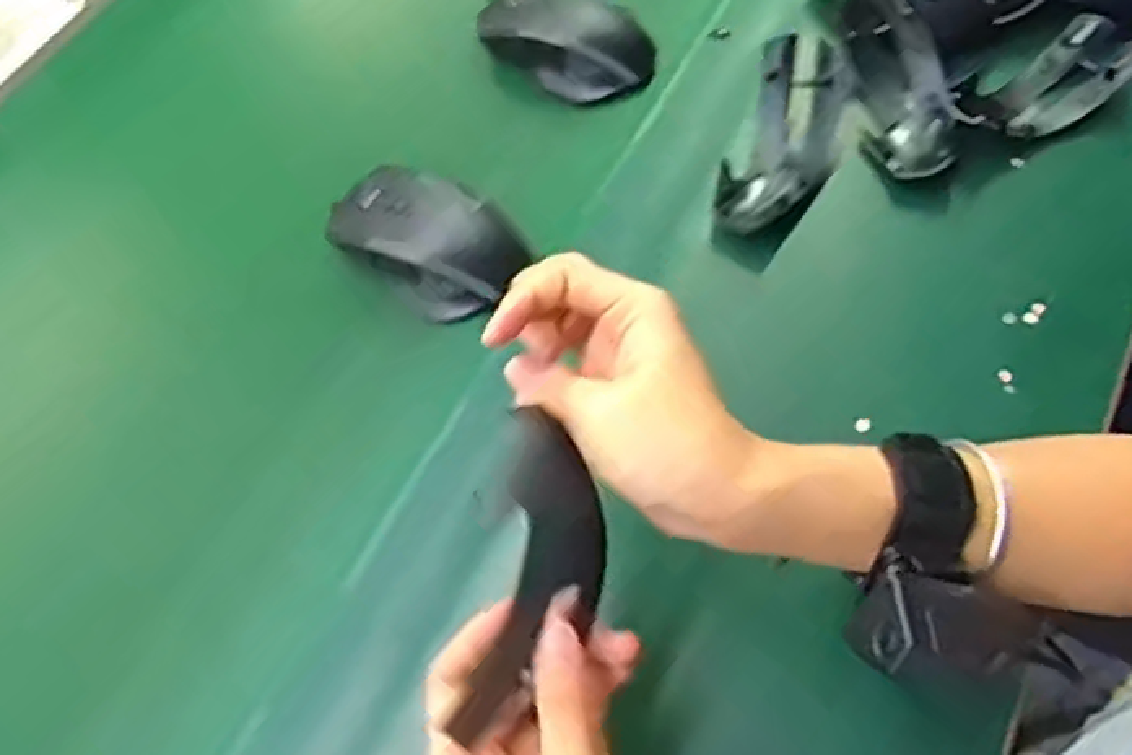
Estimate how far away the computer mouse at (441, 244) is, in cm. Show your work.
Edges: (355, 184), (502, 298)
Actual size ≈ 10.6 cm
Size in pixels = √((502 - 355)² + (298 - 184)²) = 186 px
Focal length ≈ 1000 px
Distance from the camera = focal length · actual size / size in pixels = 1000 · 10.6 / 186 = 57.0 cm
